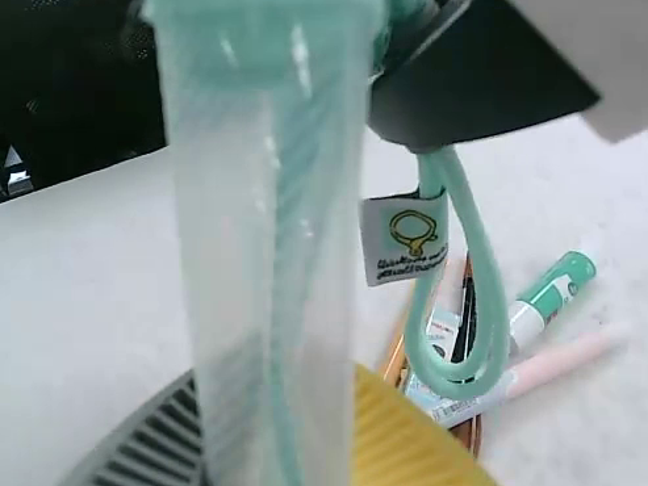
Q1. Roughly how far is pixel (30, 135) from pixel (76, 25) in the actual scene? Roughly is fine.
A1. 6 inches

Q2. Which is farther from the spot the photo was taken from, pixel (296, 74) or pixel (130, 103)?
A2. pixel (130, 103)

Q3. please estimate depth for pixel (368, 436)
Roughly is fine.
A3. 6 inches

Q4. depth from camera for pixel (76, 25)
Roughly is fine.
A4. 21 inches

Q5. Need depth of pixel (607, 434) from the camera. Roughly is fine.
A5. 10 inches

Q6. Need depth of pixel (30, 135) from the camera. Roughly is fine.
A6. 25 inches

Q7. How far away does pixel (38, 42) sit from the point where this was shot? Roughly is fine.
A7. 21 inches

